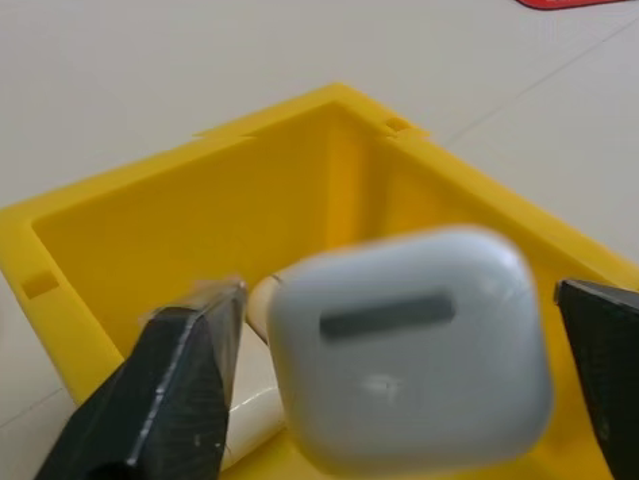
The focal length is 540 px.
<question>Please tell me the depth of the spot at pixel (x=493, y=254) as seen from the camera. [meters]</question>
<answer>Roughly 0.09m.</answer>
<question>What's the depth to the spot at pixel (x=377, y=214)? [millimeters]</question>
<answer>Looks like 201mm.</answer>
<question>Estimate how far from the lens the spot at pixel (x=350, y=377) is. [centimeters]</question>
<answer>About 9cm from the camera.</answer>
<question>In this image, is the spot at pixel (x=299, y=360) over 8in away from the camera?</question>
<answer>no</answer>
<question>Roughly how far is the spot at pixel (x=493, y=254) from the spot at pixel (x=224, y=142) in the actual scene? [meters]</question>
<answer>Around 0.12m, point to point.</answer>
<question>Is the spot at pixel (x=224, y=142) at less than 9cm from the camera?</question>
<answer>no</answer>
